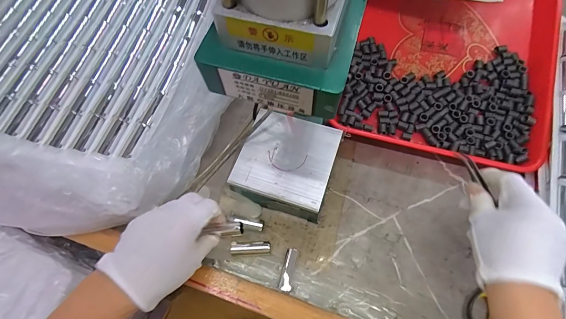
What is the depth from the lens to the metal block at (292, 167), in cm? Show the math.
Edge pixels: (240, 150), (329, 177)
Real span across the view: about 12.7 cm
Span in the image = sqrt((329 - 240)^2 + (177 - 150)^2) = 93 px
Focal length: about 300 px
Distance from the camera = focal length * real span / span in the image = 300 * 12.7 / 93 = 41.0 cm
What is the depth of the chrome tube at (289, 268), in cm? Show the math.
Edge pixels: (291, 248), (284, 292)
Real span across the view: about 5.5 cm
Span in the image = sqrt((291 - 284)^2 + (292 - 248)^2) = 45 px
Distance from the camera = focal length * real span / span in the image = 300 * 5.5 / 45 = 36.7 cm
